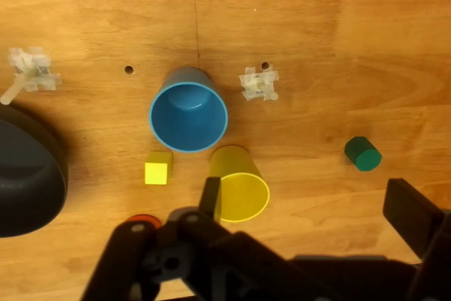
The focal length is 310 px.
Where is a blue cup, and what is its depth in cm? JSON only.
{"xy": [188, 108], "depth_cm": 38.5}
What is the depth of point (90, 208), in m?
0.45
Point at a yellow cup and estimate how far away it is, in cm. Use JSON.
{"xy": [232, 166], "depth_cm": 36.4}
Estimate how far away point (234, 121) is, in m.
0.41
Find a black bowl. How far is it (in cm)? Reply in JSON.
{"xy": [21, 162], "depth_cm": 38.7}
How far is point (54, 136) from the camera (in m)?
0.38
